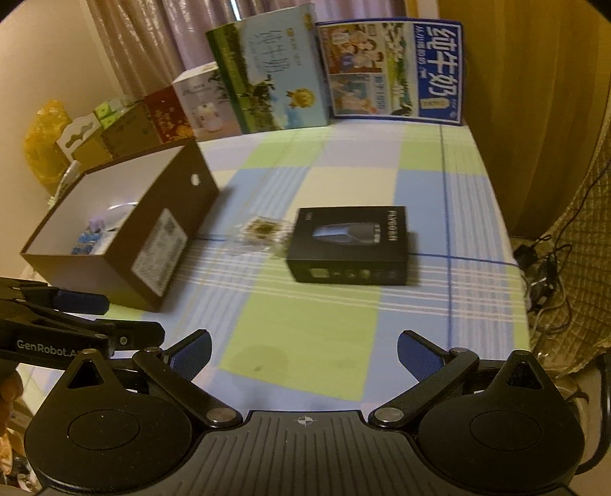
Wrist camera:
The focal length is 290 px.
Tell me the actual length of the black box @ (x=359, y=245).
12.1cm.

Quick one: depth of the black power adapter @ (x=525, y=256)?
52.6cm.

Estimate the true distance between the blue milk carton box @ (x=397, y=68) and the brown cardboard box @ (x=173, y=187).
45.0cm.

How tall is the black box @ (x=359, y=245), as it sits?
4.3cm.

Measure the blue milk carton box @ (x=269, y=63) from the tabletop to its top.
25.2cm.

